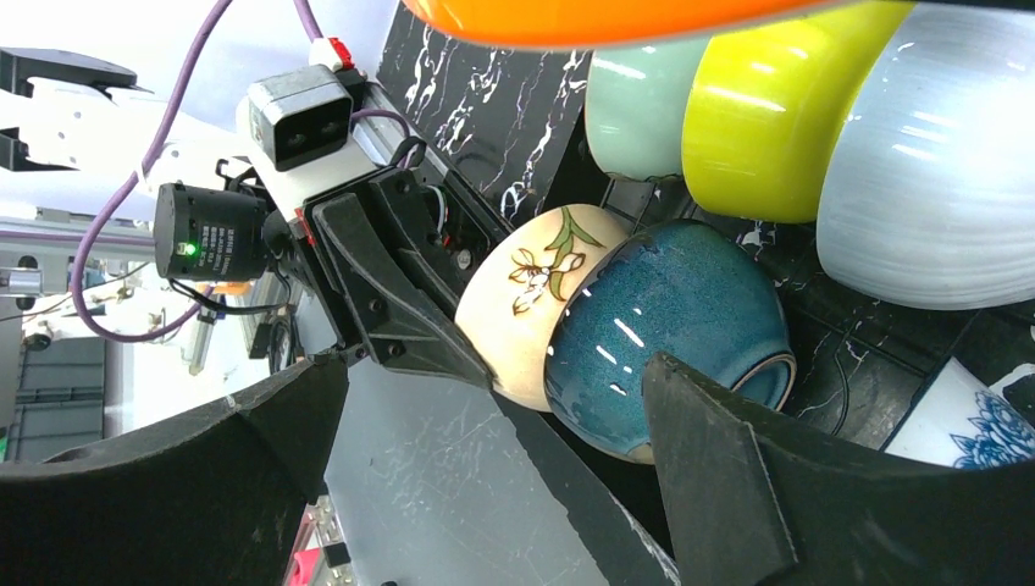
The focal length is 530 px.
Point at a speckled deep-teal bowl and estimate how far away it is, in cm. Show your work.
Position in the image: (677, 296)
Edges: (547, 390), (775, 292)
Span in the image = √((775 - 547)² + (390 - 292)²) = 248 px
Actual span ≈ 10.7 cm
Depth = focal length × actual span / span in the image = 530 × 10.7 / 248 = 22.9 cm
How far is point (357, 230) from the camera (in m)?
0.265
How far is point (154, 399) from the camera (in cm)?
236.3
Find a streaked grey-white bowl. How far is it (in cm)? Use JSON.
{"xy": [925, 225], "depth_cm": 14.8}
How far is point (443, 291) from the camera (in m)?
0.274
